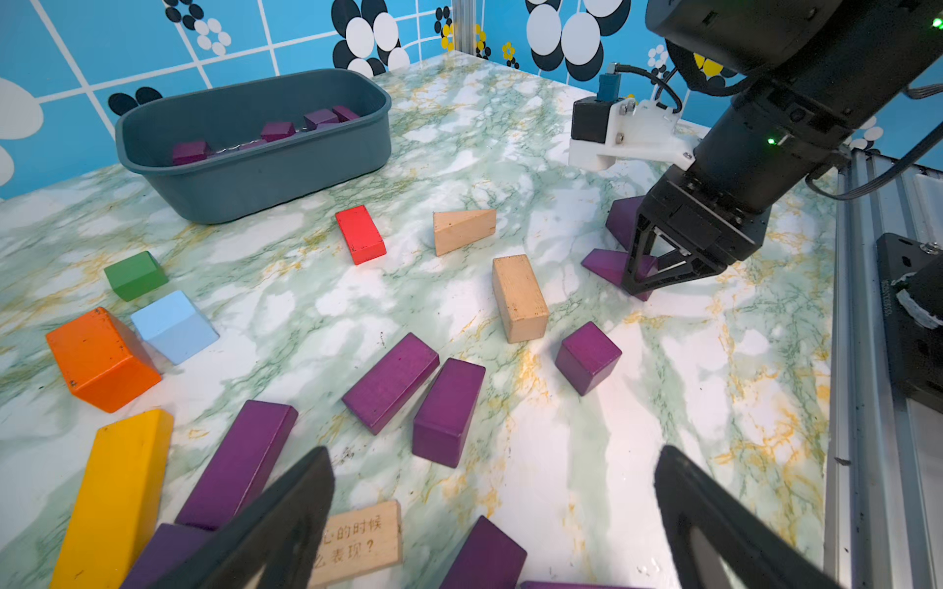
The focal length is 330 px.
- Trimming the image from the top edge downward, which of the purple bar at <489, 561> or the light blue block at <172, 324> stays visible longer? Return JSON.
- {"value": "the purple bar"}
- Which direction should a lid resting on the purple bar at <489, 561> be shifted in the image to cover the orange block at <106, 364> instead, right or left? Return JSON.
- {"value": "left"}
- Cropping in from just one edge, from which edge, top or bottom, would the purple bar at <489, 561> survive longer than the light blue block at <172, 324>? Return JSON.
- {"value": "top"}
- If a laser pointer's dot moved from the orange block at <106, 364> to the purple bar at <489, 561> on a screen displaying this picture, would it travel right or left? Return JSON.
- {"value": "right"}
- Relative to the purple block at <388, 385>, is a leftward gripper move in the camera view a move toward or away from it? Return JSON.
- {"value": "toward"}
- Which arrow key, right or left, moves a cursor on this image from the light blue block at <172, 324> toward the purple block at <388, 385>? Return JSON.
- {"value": "right"}
